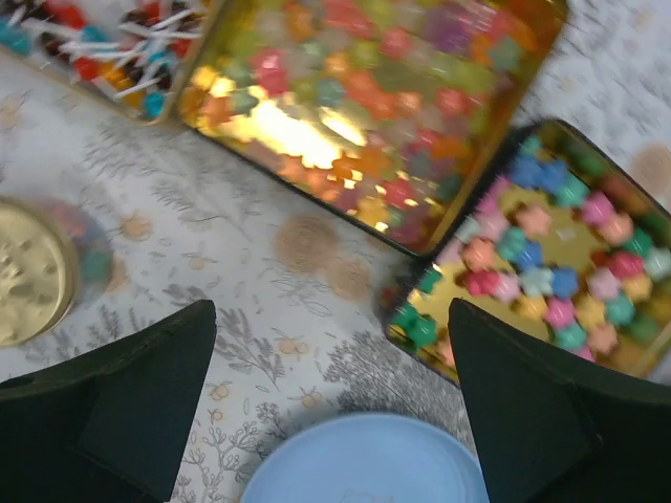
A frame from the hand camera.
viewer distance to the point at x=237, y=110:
267 millimeters
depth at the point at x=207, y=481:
321 millimeters
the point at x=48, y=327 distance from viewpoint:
230 millimeters
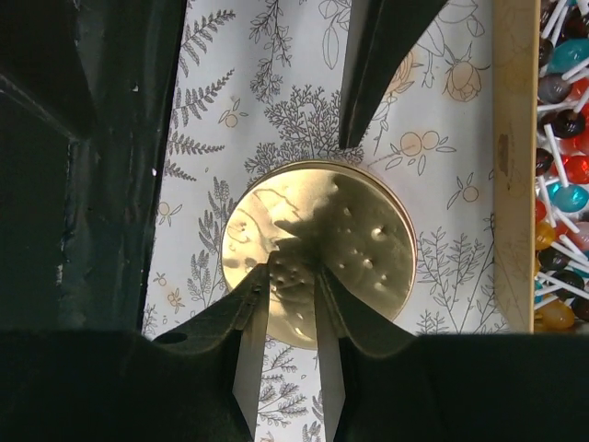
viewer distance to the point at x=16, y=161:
248 millimeters
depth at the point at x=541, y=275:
182 millimeters
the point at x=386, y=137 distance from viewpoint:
196 millimeters
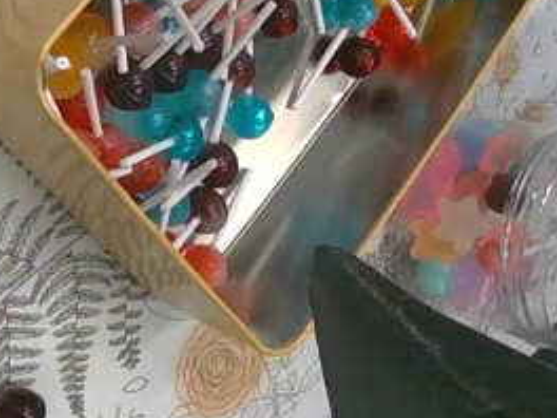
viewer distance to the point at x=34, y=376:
234 millimeters
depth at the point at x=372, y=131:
278 millimeters
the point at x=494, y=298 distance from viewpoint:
312 millimeters
